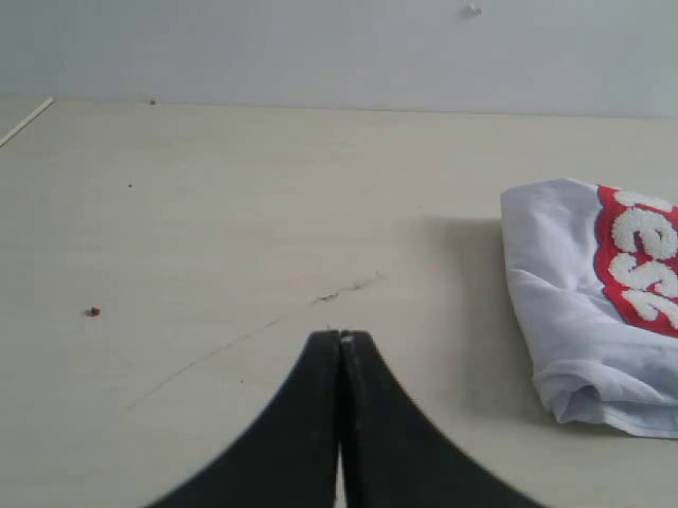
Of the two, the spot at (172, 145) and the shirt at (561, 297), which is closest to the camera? shirt at (561, 297)
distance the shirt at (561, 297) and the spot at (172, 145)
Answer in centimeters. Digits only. 42.8
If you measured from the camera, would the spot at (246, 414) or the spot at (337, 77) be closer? spot at (246, 414)
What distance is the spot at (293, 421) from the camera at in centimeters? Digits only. 7.9
